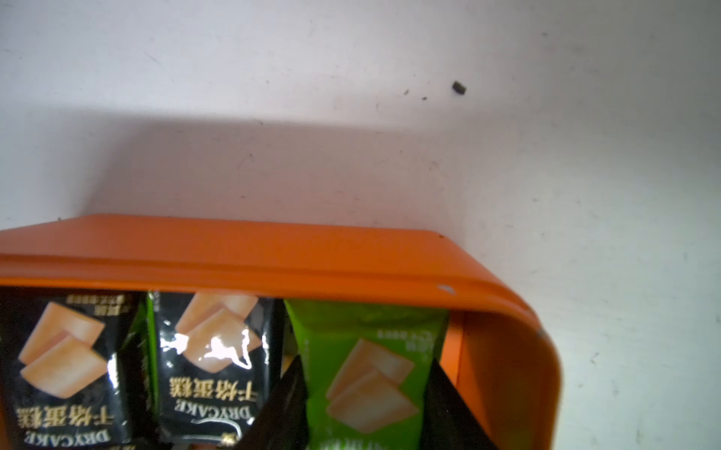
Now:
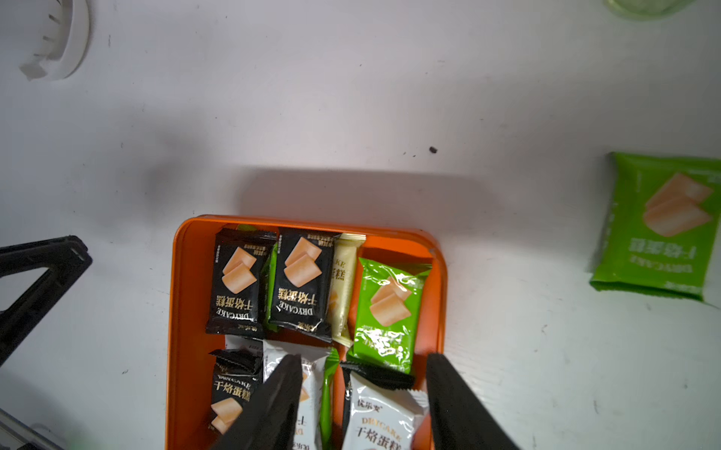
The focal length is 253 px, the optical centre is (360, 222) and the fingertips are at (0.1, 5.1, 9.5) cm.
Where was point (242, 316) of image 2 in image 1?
[91, 438]
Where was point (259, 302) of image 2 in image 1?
[130, 401]
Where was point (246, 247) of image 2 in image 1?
[72, 301]
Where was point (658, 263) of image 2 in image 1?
out of view
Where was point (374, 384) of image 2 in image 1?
out of view
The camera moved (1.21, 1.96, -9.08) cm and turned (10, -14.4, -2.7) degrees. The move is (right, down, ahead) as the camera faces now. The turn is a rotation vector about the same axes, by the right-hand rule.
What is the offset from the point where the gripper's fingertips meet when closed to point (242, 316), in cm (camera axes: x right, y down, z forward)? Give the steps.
Match in image 1: (91, 438)
Lens distortion: small
Without the rotation = (91, 438) rotated by (-10, 14.4, 2.7) degrees = (162, 454)
Shift in y = 454 − 316 = 138 px
Pixels from centre = 454 − 222 = 232 px
Depth = (focal length × move down − pixels from centre × move ahead) ÷ shift = (253 × 1.96 − 232 × (-9.08)) ÷ 138 = (495.88 − (-2106.56)) ÷ 138 = 2602.44 ÷ 138 = 18.9 cm
Right of the camera ≈ -8.9 cm
Down from the camera ≈ 6.5 cm
From the fingertips = (right, down, depth) − fingertips = (-8.9, 6.5, 18.9) − (0.1, 5.1, 9.5) = (-9.0, 1.4, 9.4) cm
Is that point where the fingertips would close? no
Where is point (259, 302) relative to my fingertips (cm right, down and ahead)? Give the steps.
Match in image 1: (130, 401)
Lens distortion: small
Without the rotation = (130, 401) rotated by (-10, 14.4, 2.7) degrees = (197, 424)
Shift in y = 424 − 302 = 122 px
Pixels from centre = 424 − 222 = 202 px
Depth = (focal length × move down − pixels from centre × move ahead) ÷ shift = (253 × 1.96 − 202 × (-9.08)) ÷ 122 = (495.88 − (-1834.16)) ÷ 122 = 2330.04 ÷ 122 = 19.1 cm
Right of the camera ≈ -7.6 cm
Down from the camera ≈ 5.6 cm
From the fingertips = (right, down, depth) − fingertips = (-7.6, 5.6, 19.1) − (0.1, 5.1, 9.5) = (-7.7, 0.5, 9.6) cm
Is that point where the fingertips would close? no
